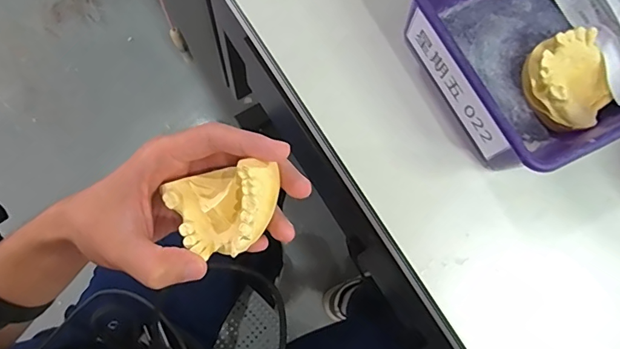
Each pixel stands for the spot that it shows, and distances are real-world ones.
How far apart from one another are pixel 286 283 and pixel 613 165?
89.6 centimetres

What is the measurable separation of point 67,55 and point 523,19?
1.249m

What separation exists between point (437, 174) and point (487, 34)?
0.416ft

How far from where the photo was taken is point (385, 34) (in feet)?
1.192

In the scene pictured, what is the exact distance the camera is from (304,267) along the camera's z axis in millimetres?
1164

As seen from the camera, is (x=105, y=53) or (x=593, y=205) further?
(x=105, y=53)

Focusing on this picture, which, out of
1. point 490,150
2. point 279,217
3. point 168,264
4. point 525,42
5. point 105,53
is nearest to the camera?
point 168,264

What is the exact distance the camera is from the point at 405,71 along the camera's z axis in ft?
1.164

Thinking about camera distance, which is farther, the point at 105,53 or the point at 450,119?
the point at 105,53

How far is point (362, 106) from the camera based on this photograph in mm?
350

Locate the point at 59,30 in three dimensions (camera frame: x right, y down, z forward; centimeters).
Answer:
(-75.3, -43.2, 122.9)

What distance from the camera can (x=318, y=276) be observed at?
1.163 m

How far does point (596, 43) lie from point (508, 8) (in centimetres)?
6.8

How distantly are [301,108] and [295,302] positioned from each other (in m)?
0.880

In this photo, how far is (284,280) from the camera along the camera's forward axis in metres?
1.154

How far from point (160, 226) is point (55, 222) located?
6.9 centimetres

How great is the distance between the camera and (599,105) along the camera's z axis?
1.146 ft

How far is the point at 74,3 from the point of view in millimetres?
1241

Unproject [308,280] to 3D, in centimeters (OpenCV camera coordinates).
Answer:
(-0.8, 27.2, 116.3)

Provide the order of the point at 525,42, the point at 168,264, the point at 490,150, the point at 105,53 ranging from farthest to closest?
the point at 105,53 > the point at 525,42 > the point at 490,150 > the point at 168,264

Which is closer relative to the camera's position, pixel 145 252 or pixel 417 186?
pixel 145 252

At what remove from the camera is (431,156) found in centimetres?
33.9

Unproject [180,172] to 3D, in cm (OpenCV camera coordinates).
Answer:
(-8.1, -0.1, 26.6)
